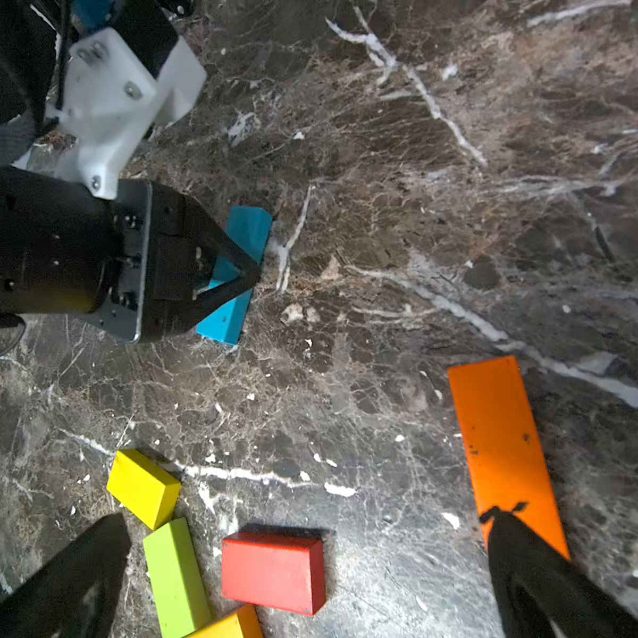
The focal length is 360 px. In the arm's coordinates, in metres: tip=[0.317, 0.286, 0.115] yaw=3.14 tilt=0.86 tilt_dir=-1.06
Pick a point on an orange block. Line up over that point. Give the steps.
Orange block: pixel (503, 442)
Going straight down, the gripper lands at: (405, 483)
Gap right in the picture ≈ 0.047 m
Gap up in the picture ≈ 0.020 m
Picture right, in the arm's axes = (cos(yaw), sin(yaw)) = (cos(3.14), sin(3.14)) = (-1.000, 0.002)
Picture up, in the arm's axes = (-sin(yaw), cos(yaw)) = (-0.002, -1.000)
Move = gap right · picture right + gap up · picture up = 0.047 · (-1.000, 0.002) + 0.020 · (-0.002, -1.000) = (-0.047, -0.020) m
Goal = tip + move = (0.317, 0.286) + (-0.047, -0.020) = (0.270, 0.266) m
Distance to move = √((-0.047)² + (-0.020)²) = 0.051 m
Lined up already (within 0.02 m)? 0.051 ≥ 0.02, so no
